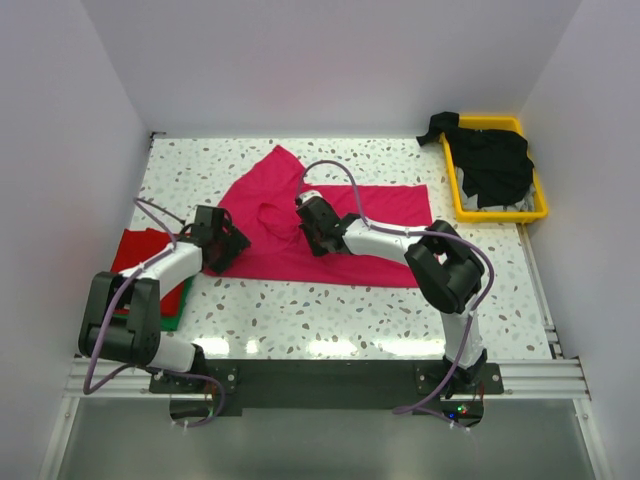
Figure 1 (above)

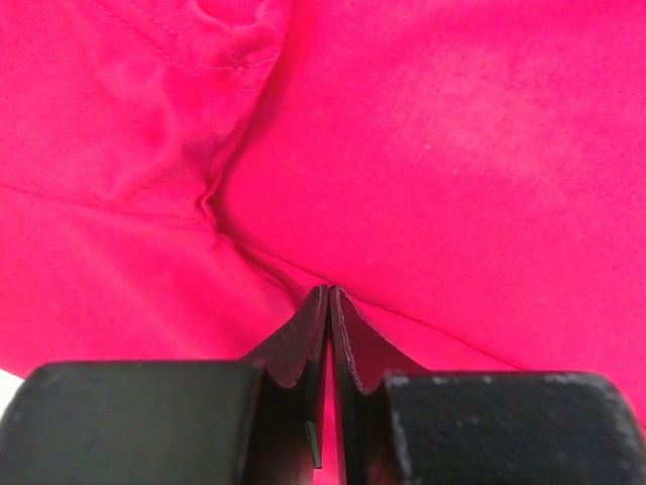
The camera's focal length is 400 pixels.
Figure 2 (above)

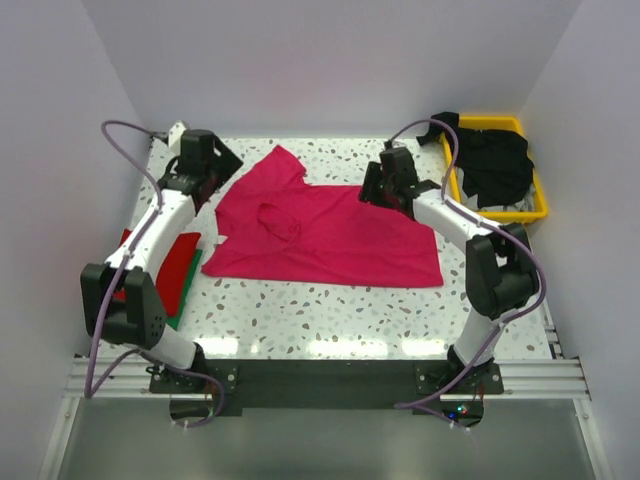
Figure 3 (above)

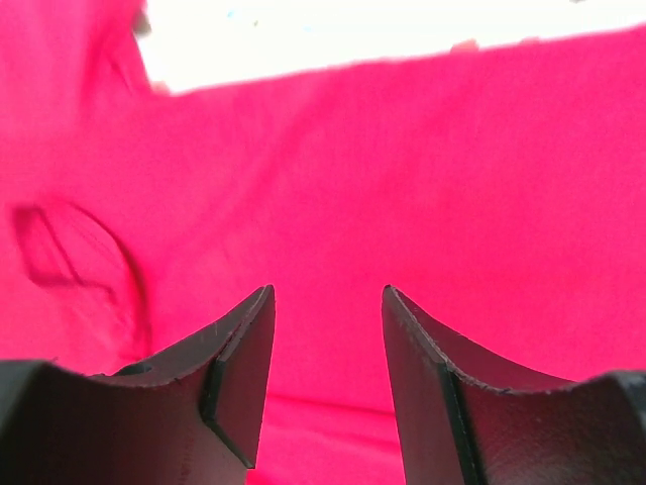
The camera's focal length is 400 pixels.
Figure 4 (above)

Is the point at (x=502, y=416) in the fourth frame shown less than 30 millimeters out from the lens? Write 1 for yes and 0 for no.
0
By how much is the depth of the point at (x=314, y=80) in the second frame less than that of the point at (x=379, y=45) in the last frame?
89 millimeters
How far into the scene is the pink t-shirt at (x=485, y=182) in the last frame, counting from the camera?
211 millimeters
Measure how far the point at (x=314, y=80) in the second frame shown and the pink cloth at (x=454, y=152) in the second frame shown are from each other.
56 millimeters
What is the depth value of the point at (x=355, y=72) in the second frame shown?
135 millimeters
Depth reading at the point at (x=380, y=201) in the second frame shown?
147 millimeters
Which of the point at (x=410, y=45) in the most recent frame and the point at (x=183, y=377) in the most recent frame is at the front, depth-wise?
the point at (x=183, y=377) in the most recent frame
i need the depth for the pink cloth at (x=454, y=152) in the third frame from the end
143 millimeters
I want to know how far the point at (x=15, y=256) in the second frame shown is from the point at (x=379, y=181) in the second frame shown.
139 millimeters
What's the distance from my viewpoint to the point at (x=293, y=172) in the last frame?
246 millimeters
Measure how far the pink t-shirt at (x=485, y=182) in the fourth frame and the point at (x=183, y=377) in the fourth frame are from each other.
189 millimeters
